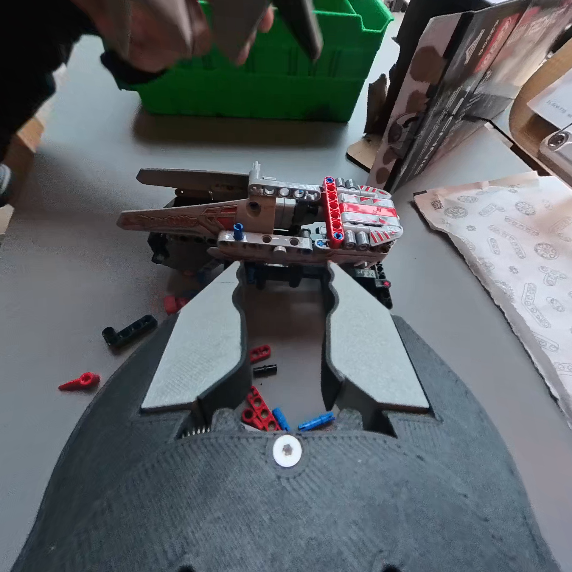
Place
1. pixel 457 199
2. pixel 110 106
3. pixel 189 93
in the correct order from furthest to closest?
pixel 110 106, pixel 189 93, pixel 457 199

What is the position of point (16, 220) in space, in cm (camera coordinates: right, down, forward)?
(-23.7, -5.8, 21.2)

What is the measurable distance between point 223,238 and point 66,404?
143 mm

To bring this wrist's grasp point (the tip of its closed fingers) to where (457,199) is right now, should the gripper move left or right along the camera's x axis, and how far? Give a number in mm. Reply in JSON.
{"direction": "right", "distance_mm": 185}

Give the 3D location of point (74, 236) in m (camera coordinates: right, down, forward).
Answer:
(-0.183, -0.042, 0.208)

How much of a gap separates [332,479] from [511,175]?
410mm

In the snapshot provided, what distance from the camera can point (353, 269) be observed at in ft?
0.536

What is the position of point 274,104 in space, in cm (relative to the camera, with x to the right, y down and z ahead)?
(-1.5, -22.8, 30.1)

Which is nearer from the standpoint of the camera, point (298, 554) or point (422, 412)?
point (298, 554)

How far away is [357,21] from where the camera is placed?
23.5 centimetres

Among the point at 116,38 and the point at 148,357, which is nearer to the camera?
the point at 148,357

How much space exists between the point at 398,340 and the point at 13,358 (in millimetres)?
233

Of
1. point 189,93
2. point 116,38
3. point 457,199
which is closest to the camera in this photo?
point 116,38

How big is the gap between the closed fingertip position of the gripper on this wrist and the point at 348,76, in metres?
0.272

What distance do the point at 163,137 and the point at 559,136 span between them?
386mm

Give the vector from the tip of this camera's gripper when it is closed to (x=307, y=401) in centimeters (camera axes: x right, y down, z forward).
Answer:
(1.4, 9.1, 0.8)

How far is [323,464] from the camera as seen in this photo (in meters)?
0.048

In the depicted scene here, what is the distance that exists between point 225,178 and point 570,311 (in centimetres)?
27.6

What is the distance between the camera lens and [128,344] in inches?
6.63

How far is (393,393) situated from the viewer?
0.214 feet

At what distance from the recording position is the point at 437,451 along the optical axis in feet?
0.175

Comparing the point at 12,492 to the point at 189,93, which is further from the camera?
the point at 189,93

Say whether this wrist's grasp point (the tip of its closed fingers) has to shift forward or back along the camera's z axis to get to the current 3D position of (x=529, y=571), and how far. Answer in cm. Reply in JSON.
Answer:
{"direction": "back", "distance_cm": 11.5}

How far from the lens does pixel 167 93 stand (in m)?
0.280

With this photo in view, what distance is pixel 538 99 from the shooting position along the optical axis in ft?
0.716

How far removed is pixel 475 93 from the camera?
0.227 m

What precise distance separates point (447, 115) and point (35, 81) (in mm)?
330
